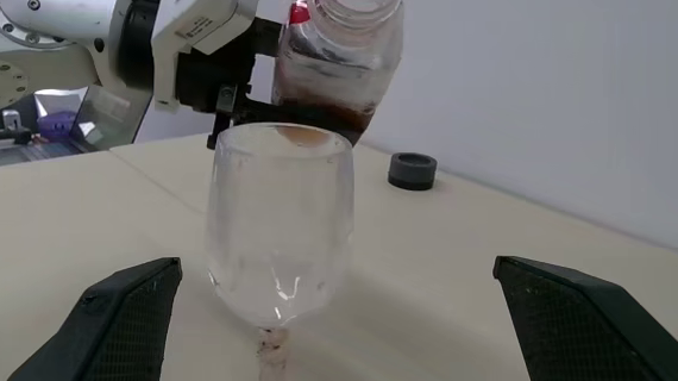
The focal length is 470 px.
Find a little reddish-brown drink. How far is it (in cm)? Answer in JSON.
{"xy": [321, 97], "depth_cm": 22.2}
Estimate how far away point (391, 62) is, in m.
0.21
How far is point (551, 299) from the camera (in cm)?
8.2
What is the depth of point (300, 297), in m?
0.20
